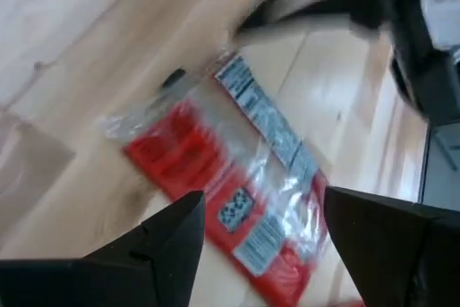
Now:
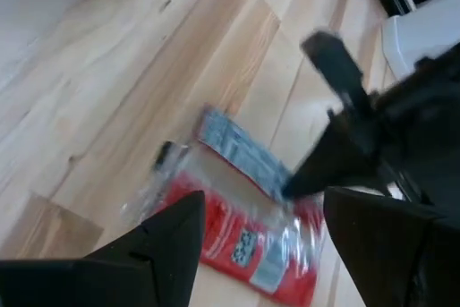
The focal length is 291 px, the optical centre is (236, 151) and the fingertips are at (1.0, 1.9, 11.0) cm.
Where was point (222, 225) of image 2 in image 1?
[217, 173]
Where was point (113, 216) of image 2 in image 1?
[91, 139]
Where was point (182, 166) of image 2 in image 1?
[188, 94]
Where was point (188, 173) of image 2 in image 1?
[192, 102]
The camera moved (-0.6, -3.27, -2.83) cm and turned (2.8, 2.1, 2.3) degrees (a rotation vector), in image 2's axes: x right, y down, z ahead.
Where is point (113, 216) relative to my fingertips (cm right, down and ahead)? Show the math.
In image 1: (91, 139)
Lens distortion: small
With the camera's turn undone = (91, 139) rotated by (-2.8, -2.1, -2.3) degrees = (77, 159)
Disparity in y = 159 − 216 = -57 px
Pixels from centre = 159 − 151 = 8 px
Depth = (focal length × move down − pixels from centre × move ahead) / disparity = (291 × (-3.27) − 8 × (-2.83)) / (-57) = (-951.57 − (-22.64)) / (-57) = -928.93 / (-57) = 16.3 cm
Right of the camera = (x − centre x) × depth / focal length = (113 − 236) × 16.3 / 291 = -6.9 cm
Down from the camera = (y − centre y) × depth / focal length = (216 − 151) × 16.3 / 291 = 3.6 cm
From the fingertips = (right, down, depth) − fingertips = (-6.9, 3.6, 16.3) − (1.0, 1.9, 11.0) = (-7.9, 1.7, 5.3) cm
Between the fingers? no
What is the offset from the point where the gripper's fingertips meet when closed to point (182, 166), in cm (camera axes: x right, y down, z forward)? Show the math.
In image 1: (188, 94)
Lens distortion: small
With the camera's turn undone = (188, 94) rotated by (-2.8, -2.1, -2.3) degrees = (175, 110)
Disparity in y = 110 − 166 = -56 px
Pixels from centre = 110 − 151 = -41 px
Depth = (focal length × move down − pixels from centre × move ahead) / disparity = (291 × (-3.27) − (-41) × (-2.83)) / (-56) = (-951.57 − 116.03) / (-56) = -1067.6 / (-56) = 19.1 cm
Right of the camera = (x − centre x) × depth / focal length = (182 − 236) × 19.1 / 291 = -3.5 cm
Down from the camera = (y − centre y) × depth / focal length = (166 − 151) × 19.1 / 291 = 1.0 cm
From the fingertips = (right, down, depth) − fingertips = (-3.5, 1.0, 19.1) − (1.0, 1.9, 11.0) = (-4.5, -0.9, 8.1) cm
Between the fingers? no
